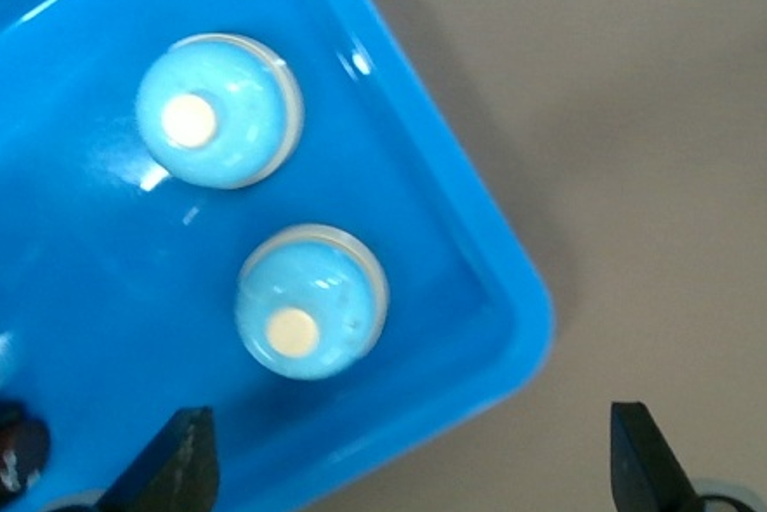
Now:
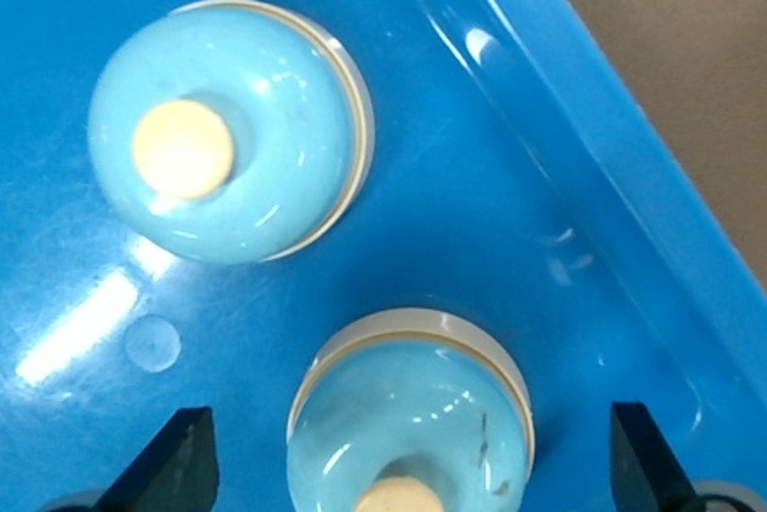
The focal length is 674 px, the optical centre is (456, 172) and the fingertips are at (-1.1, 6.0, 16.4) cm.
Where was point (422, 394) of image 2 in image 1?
[316, 271]
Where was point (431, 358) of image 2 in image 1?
[324, 253]
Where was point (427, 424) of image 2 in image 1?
[316, 286]
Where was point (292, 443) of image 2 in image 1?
[241, 287]
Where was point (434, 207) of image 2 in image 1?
[337, 164]
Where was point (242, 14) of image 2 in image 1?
[226, 47]
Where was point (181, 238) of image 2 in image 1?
[183, 170]
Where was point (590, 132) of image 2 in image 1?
[414, 131]
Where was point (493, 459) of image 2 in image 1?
[350, 307]
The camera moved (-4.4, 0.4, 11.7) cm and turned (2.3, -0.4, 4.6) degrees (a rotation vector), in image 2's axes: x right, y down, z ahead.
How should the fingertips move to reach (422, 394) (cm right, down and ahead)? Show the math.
In image 1: (316, 271)
Lens distortion: small
Without the rotation = (316, 271) rotated by (-2.3, 0.4, -4.6) degrees = (329, 309)
Disparity in x = 329 - 422 = -93 px
Pixels from centre = 329 - 456 = -127 px
Depth = (focal length * move right - pixels from centre * move ahead) / disparity = (674 * (-4.4) - (-127) * 11.7) / (-93) = (-2965.6 - (-1485.9)) / (-93) = -1479.7 / (-93) = 15.9 cm
Right of the camera = (x - centre x) * depth / focal length = (422 - 456) * 15.9 / 674 = -0.8 cm
Down from the camera = (y - centre y) * depth / focal length = (394 - 172) * 15.9 / 674 = 5.2 cm
From the fingertips = (right, down, depth) - fingertips = (-0.8, 5.2, 15.9) - (-1.1, 6.0, 16.4) = (0.3, -0.8, -0.5) cm
Would closing now pinch that exact spot? yes
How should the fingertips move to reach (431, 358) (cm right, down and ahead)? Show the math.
In image 1: (324, 253)
Lens distortion: small
Without the rotation = (324, 253) rotated by (-2.3, 0.4, -4.6) degrees = (336, 291)
Disparity in x = 336 - 431 = -95 px
Pixels from centre = 336 - 456 = -120 px
Depth = (focal length * move right - pixels from centre * move ahead) / disparity = (674 * (-4.4) - (-120) * 11.7) / (-95) = (-2965.6 - (-1404)) / (-95) = -1561.6 / (-95) = 16.4 cm
Right of the camera = (x - centre x) * depth / focal length = (431 - 456) * 16.4 / 674 = -0.6 cm
Down from the camera = (y - centre y) * depth / focal length = (358 - 172) * 16.4 / 674 = 4.5 cm
From the fingertips = (right, down, depth) - fingertips = (-0.6, 4.5, 16.4) - (-1.1, 6.0, 16.4) = (0.5, -1.5, 0.0) cm
Would closing now pinch that exact spot? maybe
